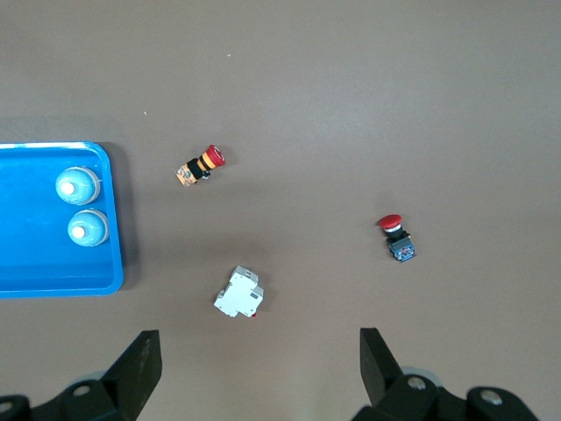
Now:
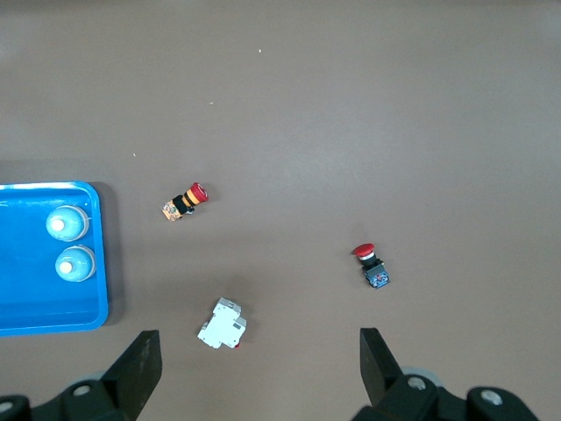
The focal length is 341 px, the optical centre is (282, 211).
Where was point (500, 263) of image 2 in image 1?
[536, 239]
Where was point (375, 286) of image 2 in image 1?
[400, 259]
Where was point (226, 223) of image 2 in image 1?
[244, 189]
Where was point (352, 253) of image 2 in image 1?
[377, 223]
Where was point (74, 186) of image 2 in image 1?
[83, 146]
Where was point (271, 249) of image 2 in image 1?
[291, 218]
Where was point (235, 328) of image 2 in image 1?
[252, 297]
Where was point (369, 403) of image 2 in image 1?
on the gripper
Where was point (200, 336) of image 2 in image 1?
[216, 304]
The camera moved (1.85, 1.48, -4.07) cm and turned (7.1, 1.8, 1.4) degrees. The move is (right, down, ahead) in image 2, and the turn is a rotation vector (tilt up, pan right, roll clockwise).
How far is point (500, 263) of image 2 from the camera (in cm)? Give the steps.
Match in image 1: (536, 239)
Lens distortion: small
Corrected for the turn = (536, 239) rotated by (-7.1, -1.8, -1.4) degrees = (525, 275)
Shift in x = 525 - 500 = 25 px
Pixels from centre = 525 - 282 = 243 px
Depth = (focal length * move right - pixels from centre * move ahead) / shift = (341 * 1.85 - 243 * (-4.07)) / 25 = (630.85 - (-989.01)) / 25 = 1619.86 / 25 = 64.8 cm
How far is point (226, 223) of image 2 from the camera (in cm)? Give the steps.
Match in image 1: (244, 189)
Lens distortion: small
Corrected for the turn = (244, 189) rotated by (-7.1, -1.8, -1.4) degrees = (233, 232)
Shift in y = 232 - 223 = 9 px, too small to triangulate
Estimated depth ≈ 62.4 cm
